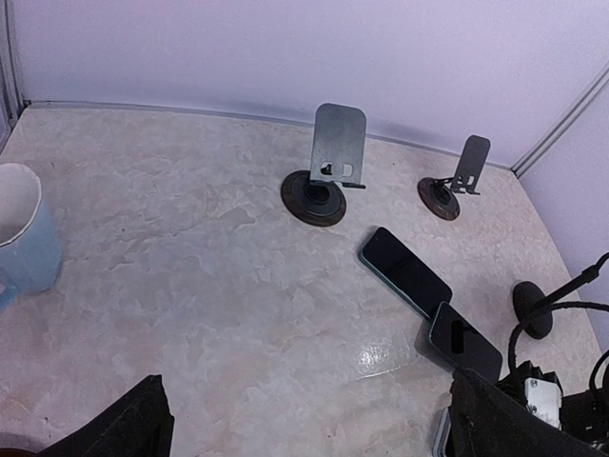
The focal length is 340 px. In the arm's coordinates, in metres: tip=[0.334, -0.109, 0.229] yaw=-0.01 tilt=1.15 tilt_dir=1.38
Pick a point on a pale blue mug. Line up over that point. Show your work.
Pale blue mug: at (30, 248)
Going straight down, the gripper lands at: (219, 429)
Offset right in the image ≈ -0.175 m
Offset up in the image ≈ 0.094 m
Image right, in the arm's axes = (cos(yaw), sin(yaw)) = (cos(-0.01), sin(-0.01)) = (1.000, -0.010)
Image up, in the arm's axes = (-sin(yaw), cos(yaw)) = (0.010, 1.000)
Move = offset right × image right + offset up × image up = -0.175 × (1.000, -0.010) + 0.094 × (0.010, 1.000) = (-0.174, 0.096) m
New position = tip + move = (0.334, -0.109) + (-0.174, 0.096) = (0.160, -0.013) m
Distance to move = √((-0.174)² + 0.096²) = 0.199 m
Lined up before moving (within 0.02 m)? 0.199 ≥ 0.02, so no
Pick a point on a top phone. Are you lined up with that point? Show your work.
Top phone: at (383, 254)
Going straight down, the gripper lands at: (219, 429)
Offset right in the image ≈ 0.189 m
Offset up in the image ≈ 0.220 m
Image right, in the arm's axes = (cos(yaw), sin(yaw)) = (cos(-0.01), sin(-0.01)) = (1.000, -0.010)
Image up, in the arm's axes = (-sin(yaw), cos(yaw)) = (0.010, 1.000)
Move = offset right × image right + offset up × image up = 0.189 × (1.000, -0.010) + 0.220 × (0.010, 1.000) = (0.191, 0.218) m
New position = tip + move = (0.334, -0.109) + (0.191, 0.218) = (0.525, 0.109) m
Distance to move = √(0.191² + 0.218²) = 0.290 m
Lined up (within 0.02 m)? 0.290 ≥ 0.02, so no
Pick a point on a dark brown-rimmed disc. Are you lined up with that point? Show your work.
Dark brown-rimmed disc: at (320, 205)
Going straight down, the gripper lands at: (219, 429)
Offset right in the image ≈ 0.099 m
Offset up in the image ≈ 0.277 m
Image right, in the arm's axes = (cos(yaw), sin(yaw)) = (cos(-0.01), sin(-0.01)) = (1.000, -0.010)
Image up, in the arm's axes = (-sin(yaw), cos(yaw)) = (0.010, 1.000)
Move = offset right × image right + offset up × image up = 0.099 × (1.000, -0.010) + 0.277 × (0.010, 1.000) = (0.102, 0.276) m
New position = tip + move = (0.334, -0.109) + (0.102, 0.276) = (0.436, 0.167) m
Distance to move = √(0.102² + 0.276²) = 0.294 m
Lined up (within 0.02 m)? 0.294 ≥ 0.02, so no
